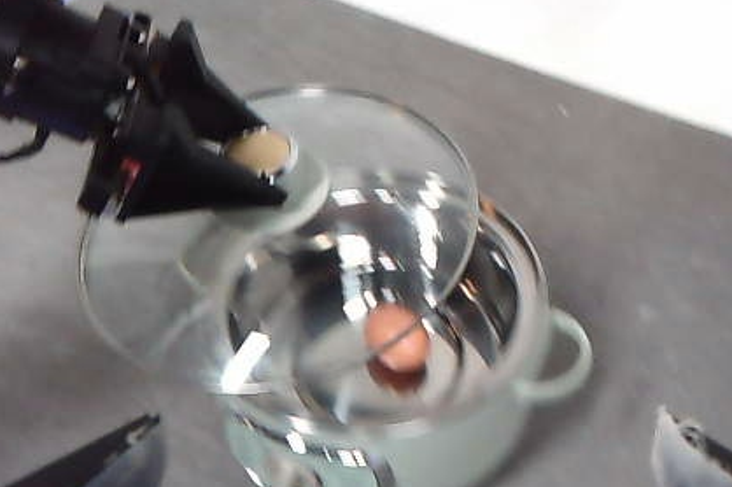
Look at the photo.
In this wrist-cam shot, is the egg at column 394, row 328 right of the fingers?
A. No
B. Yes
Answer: A
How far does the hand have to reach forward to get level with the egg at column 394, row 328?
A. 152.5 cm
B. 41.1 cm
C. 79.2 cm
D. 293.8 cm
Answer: B
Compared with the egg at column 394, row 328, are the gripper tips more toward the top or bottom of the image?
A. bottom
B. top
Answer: A
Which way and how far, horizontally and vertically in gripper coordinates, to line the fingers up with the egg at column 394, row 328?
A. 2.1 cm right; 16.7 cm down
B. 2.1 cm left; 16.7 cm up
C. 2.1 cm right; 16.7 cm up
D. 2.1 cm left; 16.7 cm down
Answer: D
